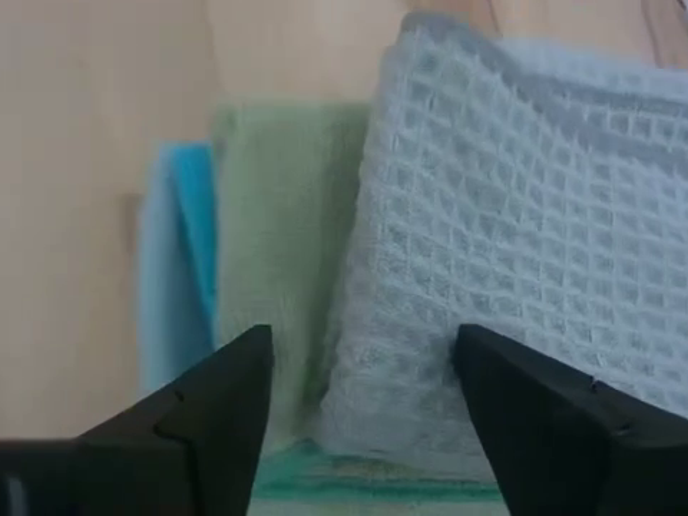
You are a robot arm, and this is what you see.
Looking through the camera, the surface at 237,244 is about 11.3 cm away.
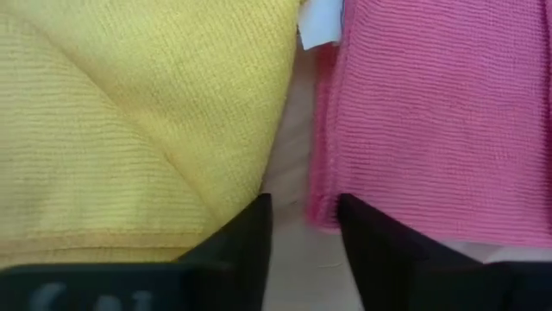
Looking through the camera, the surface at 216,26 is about 8.8 cm away.
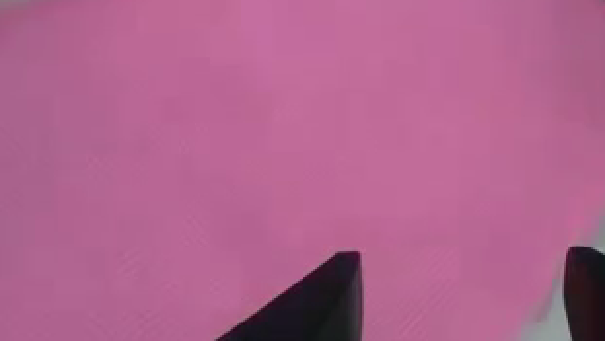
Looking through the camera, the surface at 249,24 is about 19.5 cm away.
